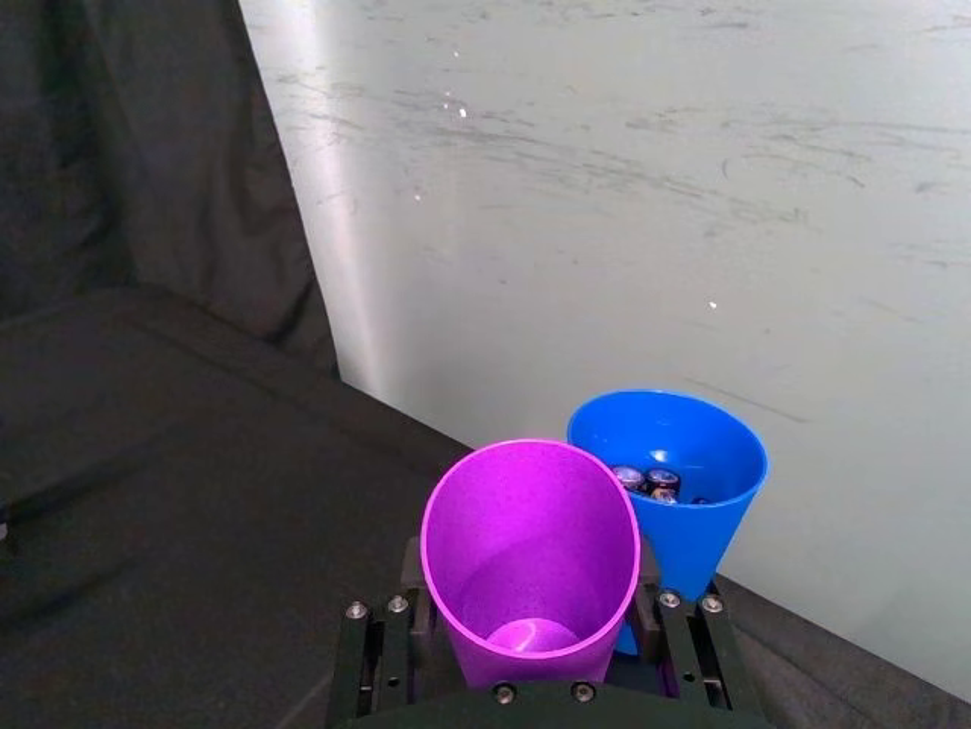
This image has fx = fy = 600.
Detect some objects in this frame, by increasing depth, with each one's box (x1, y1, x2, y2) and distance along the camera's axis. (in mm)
1. blue plastic cup: [567, 390, 768, 600]; 219 mm
2. small battery: [645, 468, 681, 492]; 227 mm

